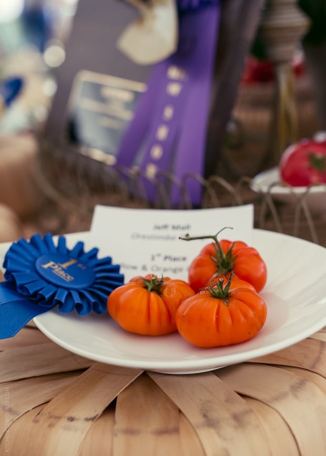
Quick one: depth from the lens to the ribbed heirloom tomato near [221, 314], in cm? 55.4 centimetres
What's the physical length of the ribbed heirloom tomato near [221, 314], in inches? 2.4 inches
